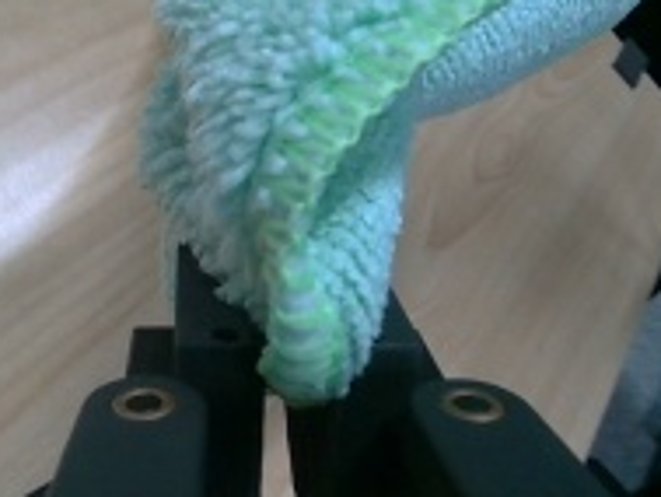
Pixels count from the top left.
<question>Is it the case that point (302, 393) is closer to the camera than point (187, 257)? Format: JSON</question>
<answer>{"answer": true}</answer>
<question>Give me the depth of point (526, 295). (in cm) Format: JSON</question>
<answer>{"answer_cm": 32.8}</answer>
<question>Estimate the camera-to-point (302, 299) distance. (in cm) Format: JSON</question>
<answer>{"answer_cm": 8.4}</answer>
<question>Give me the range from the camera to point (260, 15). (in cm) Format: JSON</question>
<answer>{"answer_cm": 9.9}</answer>
